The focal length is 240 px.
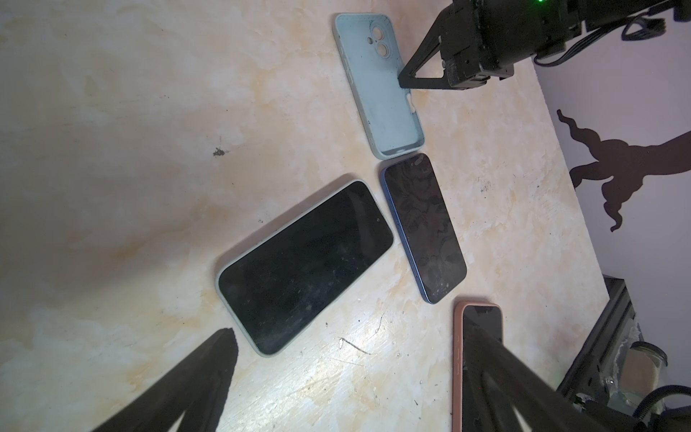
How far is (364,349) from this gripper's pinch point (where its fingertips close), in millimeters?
148

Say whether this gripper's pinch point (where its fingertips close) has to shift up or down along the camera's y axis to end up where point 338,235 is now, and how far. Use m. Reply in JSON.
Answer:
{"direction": "up", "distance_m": 0.026}

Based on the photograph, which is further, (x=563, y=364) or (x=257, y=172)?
(x=563, y=364)

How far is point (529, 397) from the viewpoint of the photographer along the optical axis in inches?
2.52

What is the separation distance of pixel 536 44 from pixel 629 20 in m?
0.049

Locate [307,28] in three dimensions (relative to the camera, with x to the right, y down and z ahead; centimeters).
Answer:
(-4.0, -16.7, 24.2)

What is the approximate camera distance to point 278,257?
0.191 metres

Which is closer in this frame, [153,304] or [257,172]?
[153,304]

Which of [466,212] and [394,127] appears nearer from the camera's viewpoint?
[394,127]

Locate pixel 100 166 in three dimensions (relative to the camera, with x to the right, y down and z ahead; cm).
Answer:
(-16.0, -2.4, 15.6)

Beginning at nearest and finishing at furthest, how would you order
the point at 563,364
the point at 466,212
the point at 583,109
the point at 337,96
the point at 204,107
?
1. the point at 204,107
2. the point at 337,96
3. the point at 466,212
4. the point at 563,364
5. the point at 583,109

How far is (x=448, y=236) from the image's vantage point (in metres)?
0.283

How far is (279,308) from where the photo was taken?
0.186 m

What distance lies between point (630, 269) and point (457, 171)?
500 millimetres

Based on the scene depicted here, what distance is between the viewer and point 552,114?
0.531 m

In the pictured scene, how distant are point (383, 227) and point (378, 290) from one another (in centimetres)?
5.9

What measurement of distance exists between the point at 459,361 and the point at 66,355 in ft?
1.044

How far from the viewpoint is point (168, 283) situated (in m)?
0.163

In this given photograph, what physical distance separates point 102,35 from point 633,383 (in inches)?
31.05

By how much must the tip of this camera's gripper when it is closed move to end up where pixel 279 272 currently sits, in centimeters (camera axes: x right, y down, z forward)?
(-5.4, -0.2, 9.5)

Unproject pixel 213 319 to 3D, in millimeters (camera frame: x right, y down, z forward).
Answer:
(-96, 76, 173)

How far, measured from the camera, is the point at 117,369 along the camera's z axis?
0.482ft

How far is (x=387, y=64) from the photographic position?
284mm

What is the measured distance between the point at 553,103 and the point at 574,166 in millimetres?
136

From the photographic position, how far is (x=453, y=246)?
0.285 metres

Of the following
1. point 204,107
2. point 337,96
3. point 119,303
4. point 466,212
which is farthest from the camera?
point 466,212

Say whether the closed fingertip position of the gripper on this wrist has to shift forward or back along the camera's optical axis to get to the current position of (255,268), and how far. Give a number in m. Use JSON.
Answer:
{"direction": "forward", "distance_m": 0.087}
